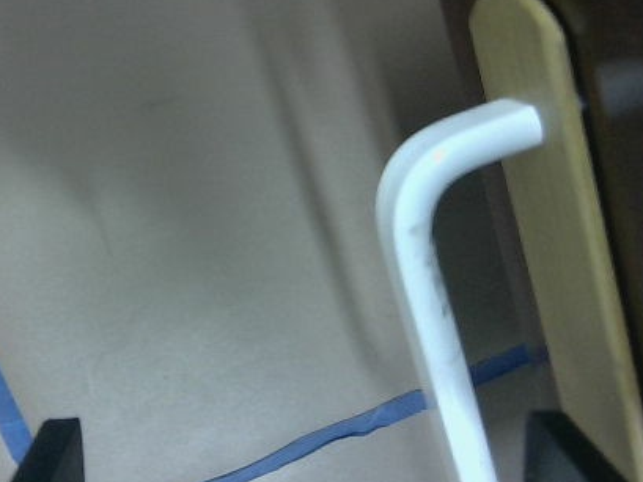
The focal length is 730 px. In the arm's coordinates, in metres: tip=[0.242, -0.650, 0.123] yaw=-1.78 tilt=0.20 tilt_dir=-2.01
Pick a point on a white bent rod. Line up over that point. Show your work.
White bent rod: pixel (475, 138)
Spot straight below the gripper: (216, 269)
Offset right in the image: about 0.036 m
Offset up in the image: about 0.063 m
Image right, in the arm's axes = (cos(yaw), sin(yaw)) = (cos(-1.78), sin(-1.78)) = (-0.208, -0.978)
Image up, in the arm's axes = (-sin(yaw), cos(yaw)) = (0.978, -0.208)
Move = offset right * image right + offset up * image up = 0.036 * (-0.208, -0.978) + 0.063 * (0.978, -0.208) = (0.054, -0.048) m
New position = tip + move = (0.242, -0.650) + (0.054, -0.048) = (0.296, -0.698) m
Length of the move = sqrt(0.054^2 + (-0.048)^2) = 0.072 m
Lined up already (within 0.02 m)? 0.072 >= 0.02, so no
